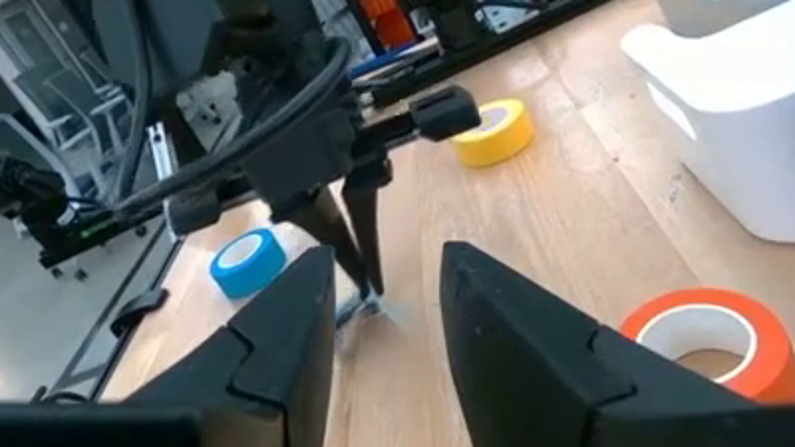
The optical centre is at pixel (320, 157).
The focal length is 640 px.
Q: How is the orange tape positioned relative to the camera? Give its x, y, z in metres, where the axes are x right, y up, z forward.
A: (0.153, -0.067, 0.262)
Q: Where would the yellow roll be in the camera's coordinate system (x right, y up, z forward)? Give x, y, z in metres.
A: (0.129, 0.011, 0.491)
